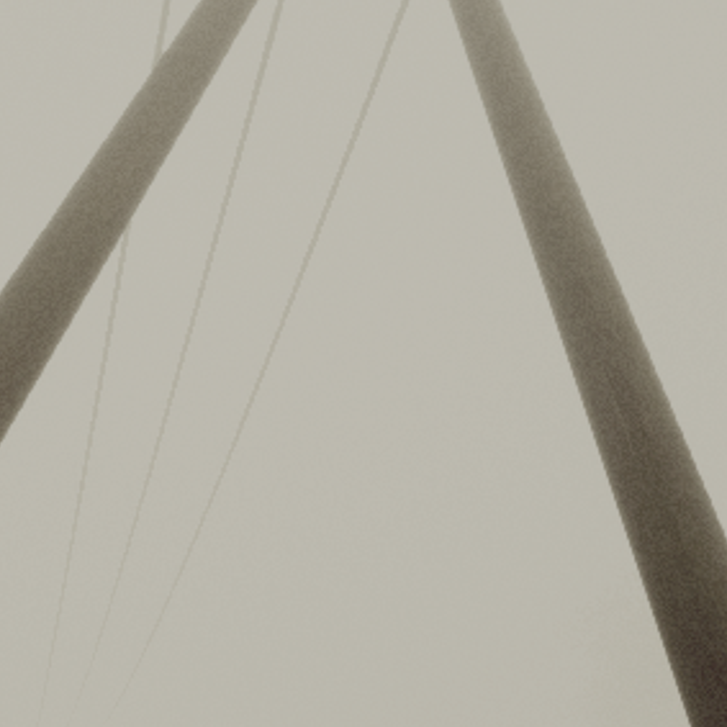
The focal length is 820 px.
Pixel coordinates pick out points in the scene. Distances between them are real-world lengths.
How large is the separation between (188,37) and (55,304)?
1.58 m

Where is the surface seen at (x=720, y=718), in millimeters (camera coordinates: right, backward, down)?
(875, -2250, 870)

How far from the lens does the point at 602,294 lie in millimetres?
2984

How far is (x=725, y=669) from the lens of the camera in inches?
90.1

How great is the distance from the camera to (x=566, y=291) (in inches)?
120

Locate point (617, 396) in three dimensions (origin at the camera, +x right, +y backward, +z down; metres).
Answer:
(0.79, -2.76, 0.08)

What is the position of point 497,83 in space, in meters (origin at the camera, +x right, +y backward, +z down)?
(0.58, -3.72, -1.29)

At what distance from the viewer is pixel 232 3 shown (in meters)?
3.74

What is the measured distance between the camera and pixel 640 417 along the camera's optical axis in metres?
2.70

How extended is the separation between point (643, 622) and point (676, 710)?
3859mm

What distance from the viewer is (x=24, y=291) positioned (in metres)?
2.53
